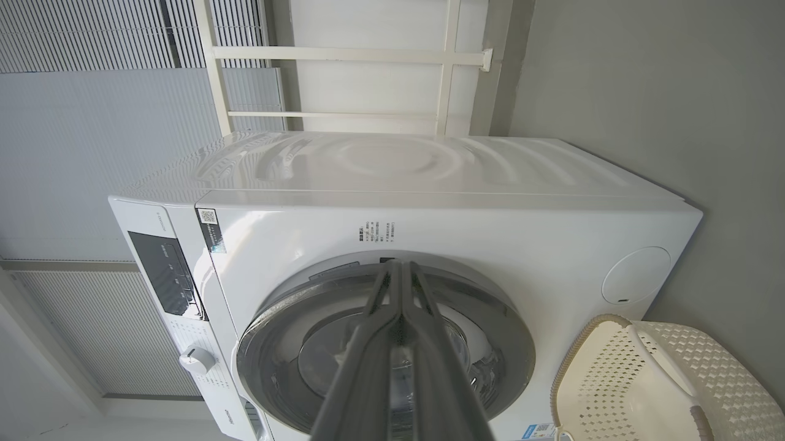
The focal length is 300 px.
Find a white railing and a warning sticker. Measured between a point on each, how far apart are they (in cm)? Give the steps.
White railing: at (448, 57), depth ≈ 97.4 cm
Warning sticker: at (377, 231), depth ≈ 38.6 cm
Gap across the image ≈ 57.9 cm
Depth gap = 97.4 - 38.6 = 58.8 cm
Total distance = √(gap across the image² + depth gap²) = √(57.9² + 58.8²) = 82.5 cm
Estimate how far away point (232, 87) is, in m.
1.08
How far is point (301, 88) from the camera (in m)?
1.05
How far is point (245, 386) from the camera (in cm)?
45.5
